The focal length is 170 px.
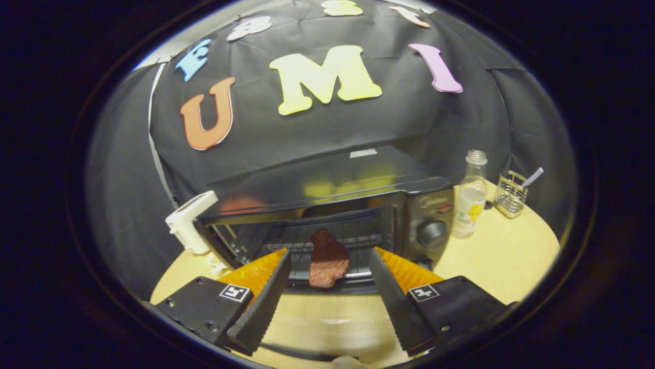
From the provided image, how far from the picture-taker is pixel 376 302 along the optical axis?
19.5 centimetres

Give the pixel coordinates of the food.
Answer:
(327,259)

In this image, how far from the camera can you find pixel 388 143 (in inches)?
19.82

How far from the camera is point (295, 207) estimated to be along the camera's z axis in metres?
0.146

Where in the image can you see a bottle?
(471, 200)

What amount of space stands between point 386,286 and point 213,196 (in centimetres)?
61.8

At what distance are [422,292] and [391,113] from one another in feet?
1.854

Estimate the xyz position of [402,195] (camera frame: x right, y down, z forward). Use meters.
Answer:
(0.064, 0.006, 0.131)

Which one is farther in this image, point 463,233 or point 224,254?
point 463,233

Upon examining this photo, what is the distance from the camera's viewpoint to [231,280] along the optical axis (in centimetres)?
7.8

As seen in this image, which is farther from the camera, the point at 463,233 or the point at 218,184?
the point at 218,184

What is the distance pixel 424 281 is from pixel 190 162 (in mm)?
857

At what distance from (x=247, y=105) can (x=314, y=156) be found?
1.129 ft

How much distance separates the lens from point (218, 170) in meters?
0.546

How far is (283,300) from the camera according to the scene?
9.05 inches

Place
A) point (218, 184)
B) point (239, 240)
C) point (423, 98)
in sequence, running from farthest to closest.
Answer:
point (218, 184), point (423, 98), point (239, 240)

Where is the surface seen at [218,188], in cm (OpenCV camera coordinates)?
(-46.2, -0.1, 57.3)

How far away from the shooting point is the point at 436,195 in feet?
0.403

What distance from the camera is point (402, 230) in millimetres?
149
